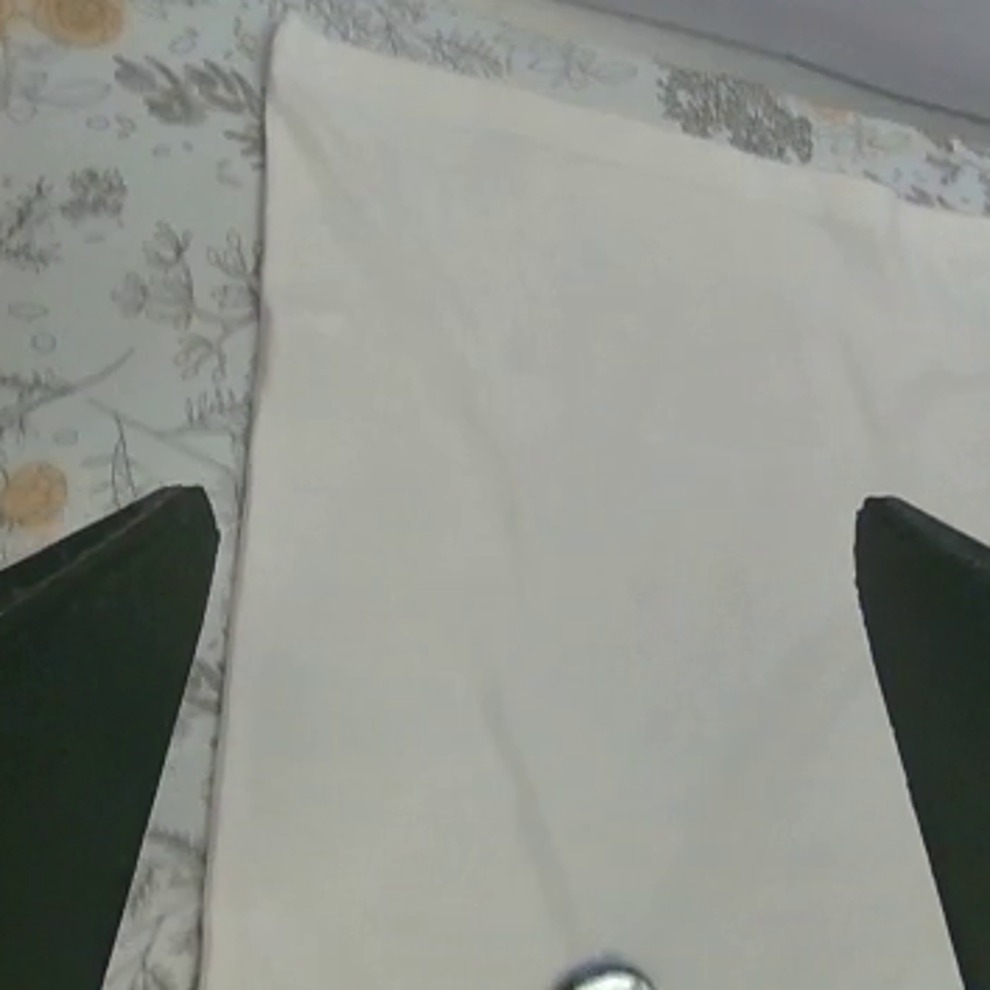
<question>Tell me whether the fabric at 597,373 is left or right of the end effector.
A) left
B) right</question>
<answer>B)</answer>
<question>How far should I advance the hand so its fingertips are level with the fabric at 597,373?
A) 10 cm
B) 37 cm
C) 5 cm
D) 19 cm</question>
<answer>D)</answer>
